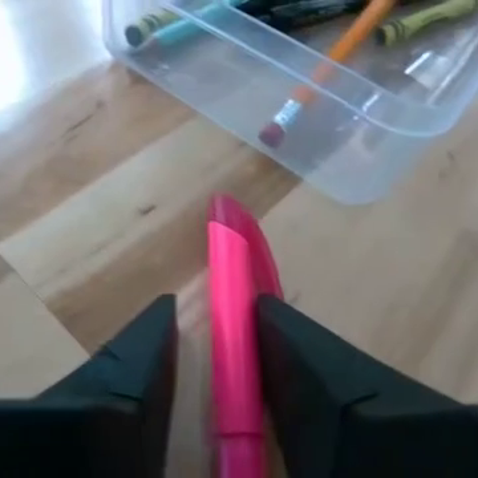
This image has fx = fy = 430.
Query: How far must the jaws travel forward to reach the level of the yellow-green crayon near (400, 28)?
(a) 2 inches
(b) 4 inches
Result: (b) 4 inches
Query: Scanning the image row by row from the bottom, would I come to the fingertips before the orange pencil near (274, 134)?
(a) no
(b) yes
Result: (b) yes
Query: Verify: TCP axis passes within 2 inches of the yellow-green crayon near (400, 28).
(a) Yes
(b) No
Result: (b) No
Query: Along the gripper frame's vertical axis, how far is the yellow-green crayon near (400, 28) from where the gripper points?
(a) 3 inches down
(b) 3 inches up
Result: (b) 3 inches up
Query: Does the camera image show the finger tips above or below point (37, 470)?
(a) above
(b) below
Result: (a) above
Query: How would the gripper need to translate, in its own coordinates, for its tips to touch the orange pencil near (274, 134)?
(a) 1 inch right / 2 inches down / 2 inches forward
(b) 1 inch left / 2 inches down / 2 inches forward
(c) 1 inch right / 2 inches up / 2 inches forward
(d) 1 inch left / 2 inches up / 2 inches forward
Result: (c) 1 inch right / 2 inches up / 2 inches forward
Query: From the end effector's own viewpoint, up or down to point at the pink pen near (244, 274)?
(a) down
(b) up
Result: (b) up
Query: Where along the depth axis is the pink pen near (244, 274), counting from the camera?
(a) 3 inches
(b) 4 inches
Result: (b) 4 inches
